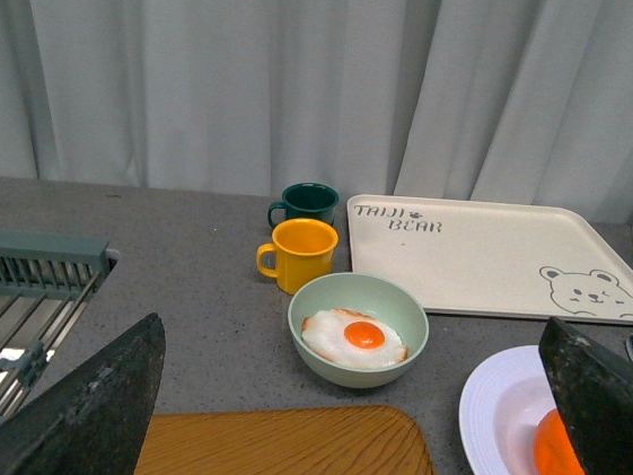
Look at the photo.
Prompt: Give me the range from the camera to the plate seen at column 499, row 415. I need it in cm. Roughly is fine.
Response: 39

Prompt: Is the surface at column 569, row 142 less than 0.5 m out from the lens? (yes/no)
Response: no

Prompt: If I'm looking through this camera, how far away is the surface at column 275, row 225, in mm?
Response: 648

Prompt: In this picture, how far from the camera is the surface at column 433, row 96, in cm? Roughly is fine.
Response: 64

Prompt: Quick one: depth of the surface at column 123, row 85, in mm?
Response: 677

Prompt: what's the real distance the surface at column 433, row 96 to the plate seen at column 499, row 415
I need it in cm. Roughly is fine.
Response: 44

